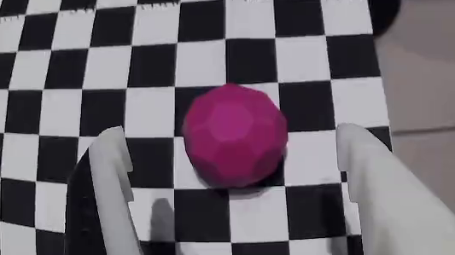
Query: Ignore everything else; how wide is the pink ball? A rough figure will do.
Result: 0.03 m wide.
